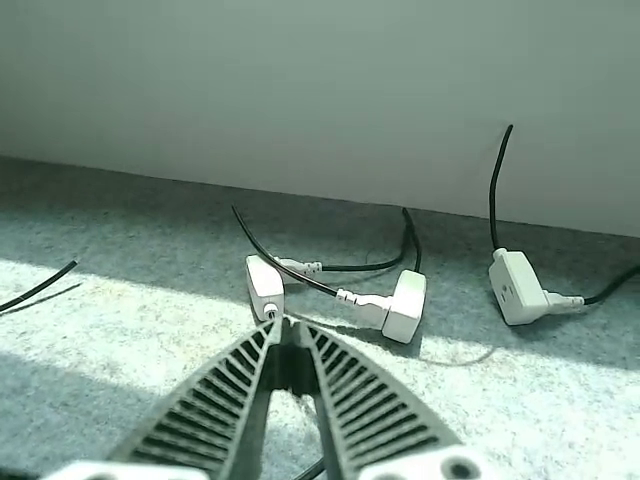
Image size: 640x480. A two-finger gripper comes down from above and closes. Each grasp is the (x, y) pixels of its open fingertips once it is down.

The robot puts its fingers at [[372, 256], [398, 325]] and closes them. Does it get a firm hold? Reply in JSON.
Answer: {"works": false, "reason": "finger_hits_object"}

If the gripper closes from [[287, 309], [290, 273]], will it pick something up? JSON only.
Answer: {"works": false, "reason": "too_narrow"}

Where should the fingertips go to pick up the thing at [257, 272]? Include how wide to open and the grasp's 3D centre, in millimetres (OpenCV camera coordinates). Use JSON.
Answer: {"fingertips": [[338, 256], [345, 333]], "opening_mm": 85, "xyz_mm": [8, 37, 335]}

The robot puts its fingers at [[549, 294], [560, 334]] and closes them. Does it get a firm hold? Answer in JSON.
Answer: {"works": true}

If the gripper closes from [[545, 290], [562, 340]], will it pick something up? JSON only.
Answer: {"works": true}

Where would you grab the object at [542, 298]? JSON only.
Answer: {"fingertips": [[474, 264], [568, 328]]}

